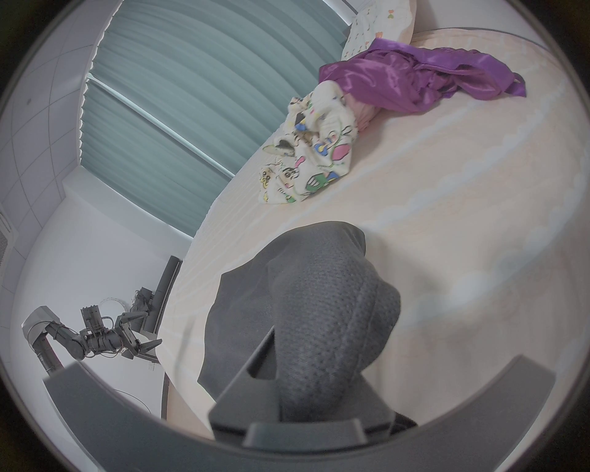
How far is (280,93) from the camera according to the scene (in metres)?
1.064

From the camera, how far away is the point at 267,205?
336mm

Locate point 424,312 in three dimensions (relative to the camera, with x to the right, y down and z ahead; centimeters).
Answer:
(7.9, 4.6, 7.5)

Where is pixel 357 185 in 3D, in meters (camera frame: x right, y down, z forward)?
(0.072, -0.059, 0.171)

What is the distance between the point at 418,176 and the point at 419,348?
0.451 ft

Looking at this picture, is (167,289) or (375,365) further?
(167,289)

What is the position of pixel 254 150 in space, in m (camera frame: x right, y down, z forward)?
(-0.401, -0.875, 1.468)

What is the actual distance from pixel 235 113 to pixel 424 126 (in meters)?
1.597

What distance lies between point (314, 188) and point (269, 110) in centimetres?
145.1

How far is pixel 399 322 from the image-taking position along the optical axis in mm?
84

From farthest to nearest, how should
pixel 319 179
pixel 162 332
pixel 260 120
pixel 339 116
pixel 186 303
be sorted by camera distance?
pixel 260 120
pixel 162 332
pixel 186 303
pixel 319 179
pixel 339 116

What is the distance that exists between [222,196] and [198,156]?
2.547 feet

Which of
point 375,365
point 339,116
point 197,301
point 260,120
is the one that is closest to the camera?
point 375,365

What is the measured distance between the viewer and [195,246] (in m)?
0.985

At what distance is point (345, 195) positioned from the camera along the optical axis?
0.177 m

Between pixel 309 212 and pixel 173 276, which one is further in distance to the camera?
pixel 173 276

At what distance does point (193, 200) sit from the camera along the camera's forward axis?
75.69 inches

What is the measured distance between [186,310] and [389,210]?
24.73 inches

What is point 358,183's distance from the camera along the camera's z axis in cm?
17.2

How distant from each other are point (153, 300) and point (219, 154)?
6.917 ft

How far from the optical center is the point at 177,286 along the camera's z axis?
839mm

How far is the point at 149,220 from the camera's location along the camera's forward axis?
6.554ft

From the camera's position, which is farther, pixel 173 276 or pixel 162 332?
pixel 173 276
